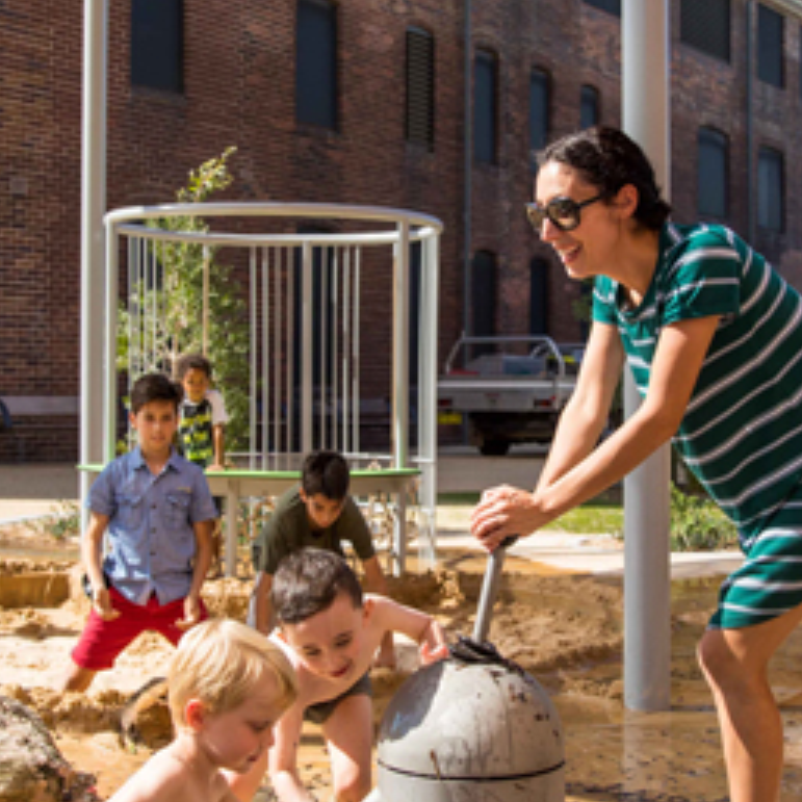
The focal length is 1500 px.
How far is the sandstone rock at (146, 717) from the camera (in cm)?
521.9
